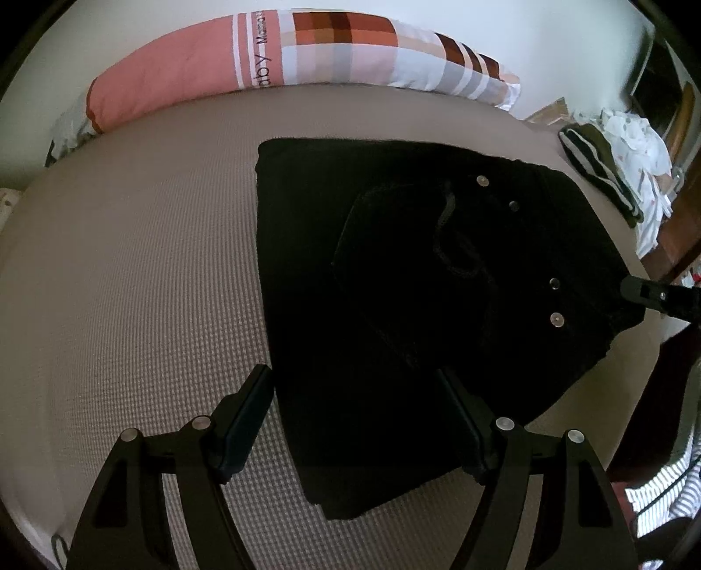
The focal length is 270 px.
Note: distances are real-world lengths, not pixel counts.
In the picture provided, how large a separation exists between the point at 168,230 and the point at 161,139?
0.646 ft

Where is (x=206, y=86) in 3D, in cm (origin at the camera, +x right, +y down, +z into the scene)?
(-23.4, -34.0, 28.8)

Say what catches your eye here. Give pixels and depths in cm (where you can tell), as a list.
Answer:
- bed [130, 263]: 15.3 cm
- folded pants [416, 308]: 13.7 cm
- long pillow [306, 57]
- black pants [416, 284]: 14.2 cm

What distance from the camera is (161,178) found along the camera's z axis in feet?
0.661

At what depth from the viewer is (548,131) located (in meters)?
0.543

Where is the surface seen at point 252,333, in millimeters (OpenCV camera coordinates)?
(-55, 20, 143)

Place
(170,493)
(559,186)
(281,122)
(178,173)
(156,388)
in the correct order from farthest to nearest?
(281,122) → (178,173) → (559,186) → (156,388) → (170,493)

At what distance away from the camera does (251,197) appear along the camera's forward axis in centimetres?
19.7

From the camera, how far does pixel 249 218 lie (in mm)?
185

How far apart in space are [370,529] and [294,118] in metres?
0.391

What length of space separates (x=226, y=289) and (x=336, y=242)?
0.073 metres

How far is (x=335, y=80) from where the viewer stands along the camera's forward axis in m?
0.356

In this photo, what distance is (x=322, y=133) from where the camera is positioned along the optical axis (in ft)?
0.859

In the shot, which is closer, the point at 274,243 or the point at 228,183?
the point at 274,243

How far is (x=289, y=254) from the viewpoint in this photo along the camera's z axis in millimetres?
148

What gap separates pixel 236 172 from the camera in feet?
0.697

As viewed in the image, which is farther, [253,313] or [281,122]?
[281,122]

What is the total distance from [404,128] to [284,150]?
206 millimetres
